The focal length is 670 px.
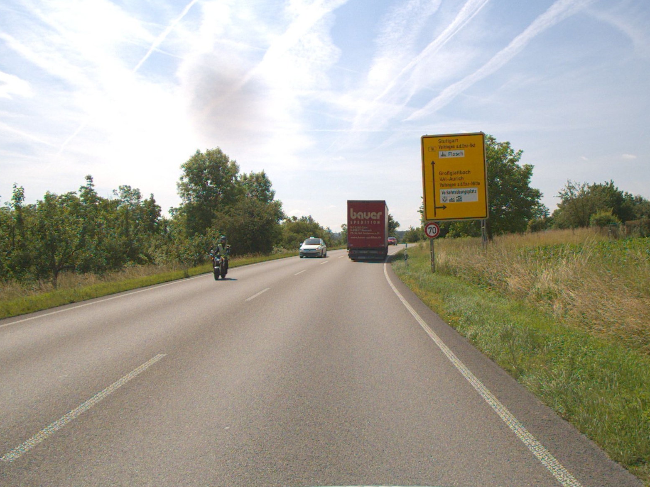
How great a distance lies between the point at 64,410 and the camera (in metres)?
6.07

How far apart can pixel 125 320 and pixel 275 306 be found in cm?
351

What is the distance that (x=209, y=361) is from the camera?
27.5 feet

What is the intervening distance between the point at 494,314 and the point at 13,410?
27.2 feet

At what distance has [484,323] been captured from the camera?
36.3 feet

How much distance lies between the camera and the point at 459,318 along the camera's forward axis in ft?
40.9

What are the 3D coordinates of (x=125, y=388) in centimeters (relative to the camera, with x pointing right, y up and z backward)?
(-202, -140, -690)

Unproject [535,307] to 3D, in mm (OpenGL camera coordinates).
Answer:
(4367, -1269, -13763)

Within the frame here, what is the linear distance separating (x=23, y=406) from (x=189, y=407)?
4.88 ft

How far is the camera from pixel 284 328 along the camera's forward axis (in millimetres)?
11432

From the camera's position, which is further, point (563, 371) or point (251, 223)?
point (251, 223)

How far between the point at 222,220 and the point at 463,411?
53.9m

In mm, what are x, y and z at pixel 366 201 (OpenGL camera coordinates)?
(2704, 2612, -44157)

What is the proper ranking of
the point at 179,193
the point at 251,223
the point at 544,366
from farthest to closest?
the point at 179,193 > the point at 251,223 > the point at 544,366

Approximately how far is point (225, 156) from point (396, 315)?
5969 cm

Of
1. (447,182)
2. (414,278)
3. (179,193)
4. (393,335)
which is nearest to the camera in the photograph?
(393,335)

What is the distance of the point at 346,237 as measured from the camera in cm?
4390

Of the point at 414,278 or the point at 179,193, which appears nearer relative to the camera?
the point at 414,278

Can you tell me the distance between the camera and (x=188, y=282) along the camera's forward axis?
23.9 metres

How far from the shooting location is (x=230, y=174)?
223 feet

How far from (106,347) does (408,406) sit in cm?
511

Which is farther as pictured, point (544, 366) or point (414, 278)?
point (414, 278)

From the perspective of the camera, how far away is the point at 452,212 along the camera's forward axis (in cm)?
2628
